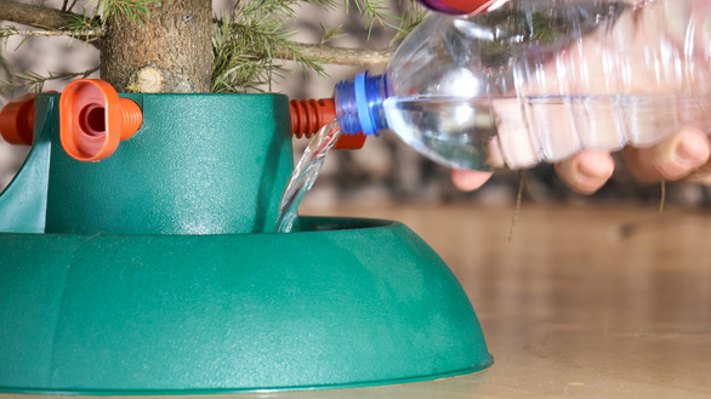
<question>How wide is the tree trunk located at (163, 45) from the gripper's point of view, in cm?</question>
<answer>4.7cm</answer>
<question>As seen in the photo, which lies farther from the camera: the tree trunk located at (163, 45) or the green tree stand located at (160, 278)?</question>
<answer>the tree trunk</answer>
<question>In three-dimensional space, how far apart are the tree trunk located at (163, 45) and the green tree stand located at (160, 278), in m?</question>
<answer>0.166m</answer>
